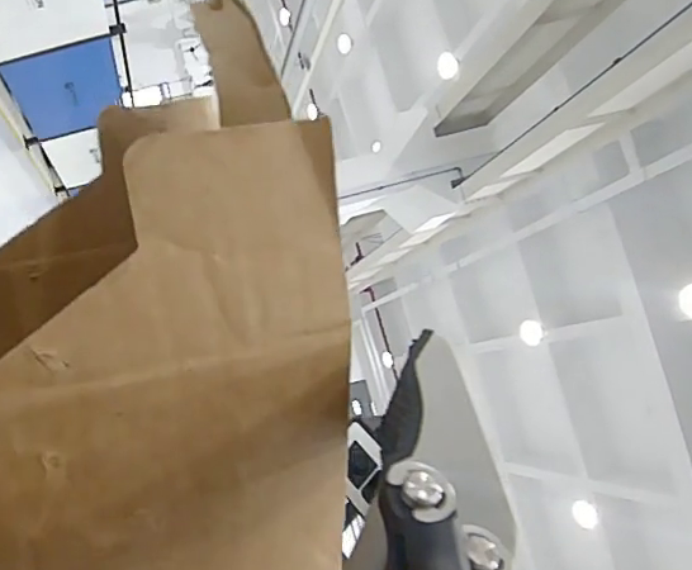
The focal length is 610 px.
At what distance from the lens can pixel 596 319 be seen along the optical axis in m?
4.719

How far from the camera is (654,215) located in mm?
4155

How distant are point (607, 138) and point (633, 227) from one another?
0.573 metres

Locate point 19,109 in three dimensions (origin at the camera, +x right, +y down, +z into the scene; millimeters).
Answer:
(-2783, -1579, 4880)

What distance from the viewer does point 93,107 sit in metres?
4.941

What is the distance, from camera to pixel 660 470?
14.786ft

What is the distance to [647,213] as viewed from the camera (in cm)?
419.1

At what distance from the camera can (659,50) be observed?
10.949 feet

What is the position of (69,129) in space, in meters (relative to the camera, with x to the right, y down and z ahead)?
(-2.413, -1.422, 5.104)

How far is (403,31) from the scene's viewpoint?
218.14 inches

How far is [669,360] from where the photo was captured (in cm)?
429.3
